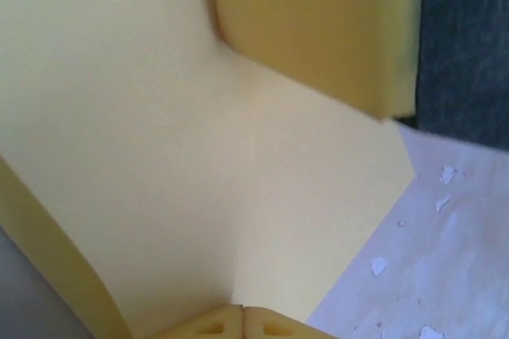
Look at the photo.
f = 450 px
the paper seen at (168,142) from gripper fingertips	4.3 centimetres.
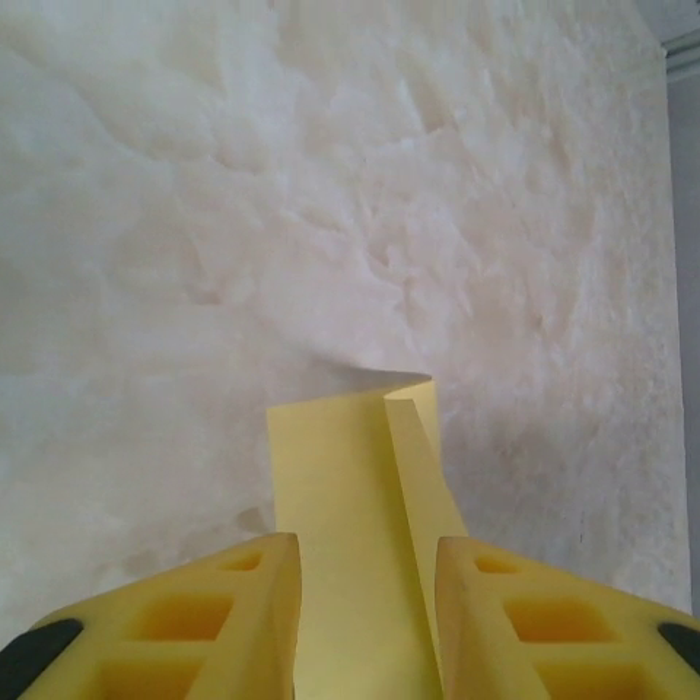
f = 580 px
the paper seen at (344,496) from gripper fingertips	11.7 centimetres.
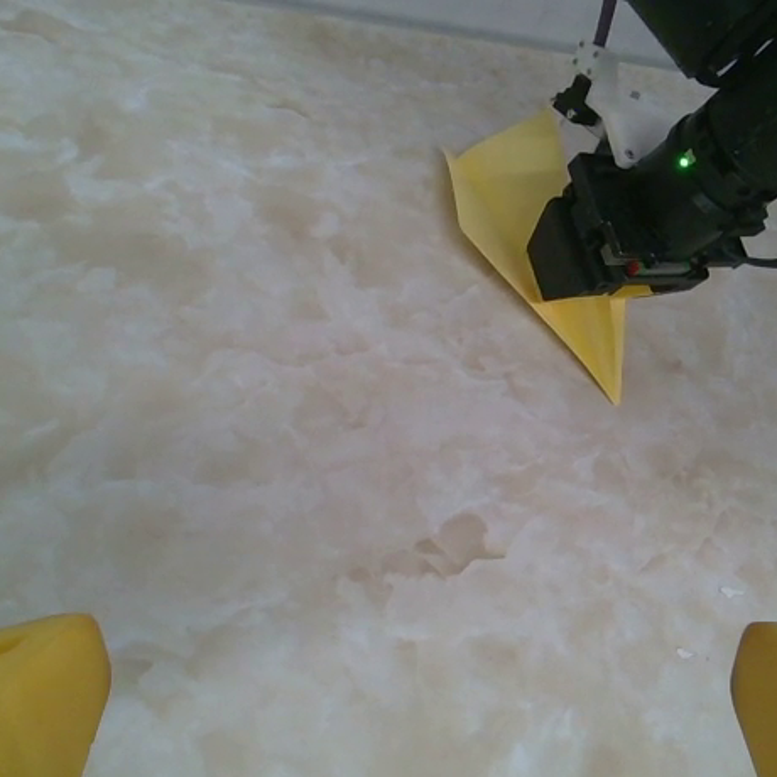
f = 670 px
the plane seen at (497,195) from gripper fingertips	39.6 centimetres.
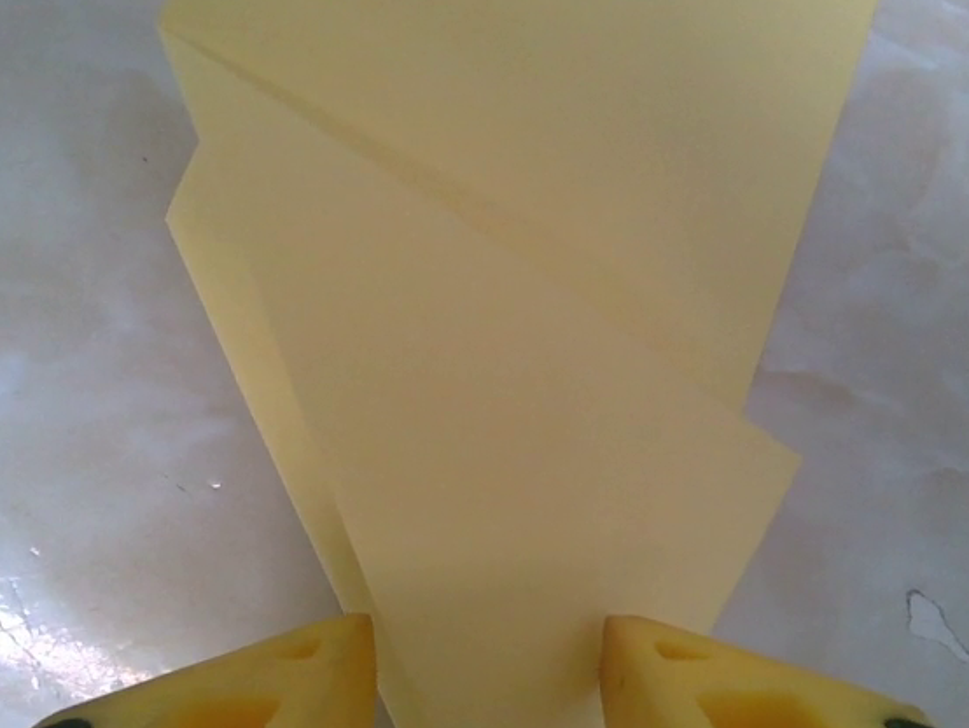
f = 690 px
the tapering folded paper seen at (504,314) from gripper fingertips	5.0 centimetres.
